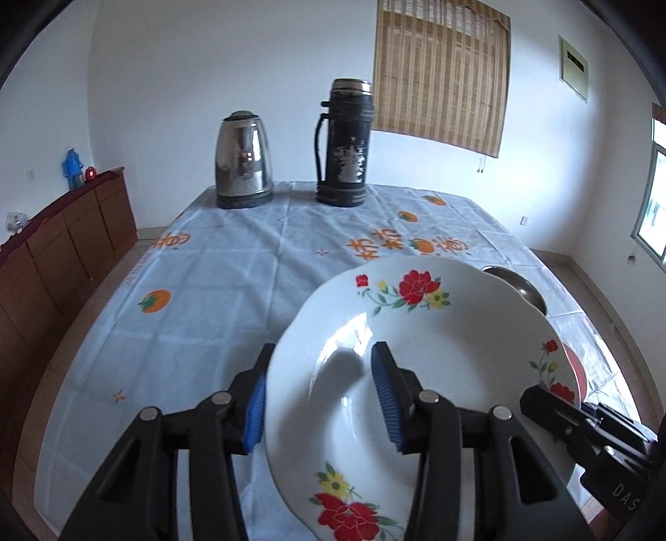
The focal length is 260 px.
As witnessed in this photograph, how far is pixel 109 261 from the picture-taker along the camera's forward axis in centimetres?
161.6

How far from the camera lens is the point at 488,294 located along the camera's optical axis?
14.2cm

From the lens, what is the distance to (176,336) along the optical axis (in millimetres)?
281

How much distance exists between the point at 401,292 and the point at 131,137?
2.497m

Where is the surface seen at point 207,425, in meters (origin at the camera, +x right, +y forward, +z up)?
(-0.036, 0.063, -0.043)

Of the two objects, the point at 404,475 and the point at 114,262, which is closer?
the point at 404,475

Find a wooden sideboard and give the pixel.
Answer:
(63, 246)

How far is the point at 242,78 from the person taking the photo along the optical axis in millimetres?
1294

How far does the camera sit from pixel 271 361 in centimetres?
9.7

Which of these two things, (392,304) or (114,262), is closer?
(392,304)

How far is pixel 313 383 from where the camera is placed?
105 millimetres

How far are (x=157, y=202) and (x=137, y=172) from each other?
1.187 ft

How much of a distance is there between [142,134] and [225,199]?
72.89 inches

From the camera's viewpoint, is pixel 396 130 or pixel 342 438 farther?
pixel 396 130

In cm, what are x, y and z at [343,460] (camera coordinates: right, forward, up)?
(0.8, 9.0, -7.5)

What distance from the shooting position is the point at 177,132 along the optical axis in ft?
4.894

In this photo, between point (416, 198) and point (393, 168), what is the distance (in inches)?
49.11

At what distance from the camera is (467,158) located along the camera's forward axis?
169.4cm

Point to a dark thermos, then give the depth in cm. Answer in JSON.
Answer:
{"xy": [344, 144], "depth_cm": 53.1}

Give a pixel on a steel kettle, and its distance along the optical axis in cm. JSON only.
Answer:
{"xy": [244, 160], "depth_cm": 54.5}
